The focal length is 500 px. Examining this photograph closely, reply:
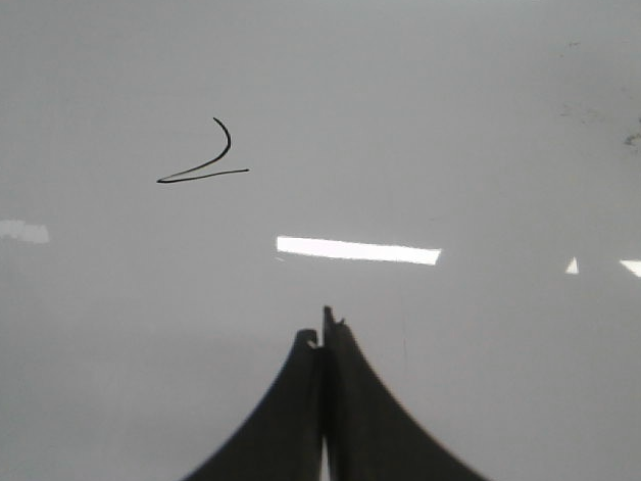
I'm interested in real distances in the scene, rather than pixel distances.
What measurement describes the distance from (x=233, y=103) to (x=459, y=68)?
0.576ft

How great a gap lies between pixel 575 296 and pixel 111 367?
0.337m

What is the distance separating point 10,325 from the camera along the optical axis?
365 millimetres

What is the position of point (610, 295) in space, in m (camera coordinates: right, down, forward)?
(0.210, 0.040, 0.370)

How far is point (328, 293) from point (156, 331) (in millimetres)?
127

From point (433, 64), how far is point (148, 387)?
31.8cm

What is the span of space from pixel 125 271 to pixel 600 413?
35.5 centimetres

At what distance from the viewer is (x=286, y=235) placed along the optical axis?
0.373 meters

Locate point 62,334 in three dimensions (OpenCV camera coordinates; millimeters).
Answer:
(-185, 67, 364)

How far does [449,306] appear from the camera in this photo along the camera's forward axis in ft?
1.209

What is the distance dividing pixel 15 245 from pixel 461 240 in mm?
328

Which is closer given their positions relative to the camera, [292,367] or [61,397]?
[292,367]

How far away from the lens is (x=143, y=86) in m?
0.384

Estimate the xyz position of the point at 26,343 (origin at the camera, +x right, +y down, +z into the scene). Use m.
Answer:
(-0.211, 0.074, 0.364)

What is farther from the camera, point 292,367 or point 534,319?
point 534,319

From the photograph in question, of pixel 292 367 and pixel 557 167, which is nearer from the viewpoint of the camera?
pixel 292 367

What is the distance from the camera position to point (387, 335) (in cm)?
36.6

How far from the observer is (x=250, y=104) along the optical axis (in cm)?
38.3

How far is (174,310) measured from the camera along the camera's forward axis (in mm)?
367

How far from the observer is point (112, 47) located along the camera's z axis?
386 millimetres

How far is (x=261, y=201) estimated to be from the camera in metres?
0.376
